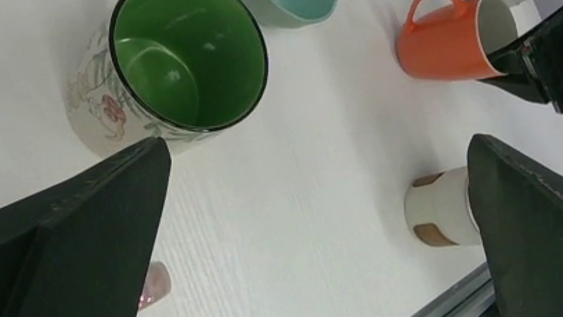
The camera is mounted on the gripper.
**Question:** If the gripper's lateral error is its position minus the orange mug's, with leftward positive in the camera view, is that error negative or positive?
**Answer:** positive

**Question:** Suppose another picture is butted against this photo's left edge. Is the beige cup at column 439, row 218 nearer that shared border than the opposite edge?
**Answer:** no

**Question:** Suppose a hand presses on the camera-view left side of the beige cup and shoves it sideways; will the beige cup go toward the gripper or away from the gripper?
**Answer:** away from the gripper

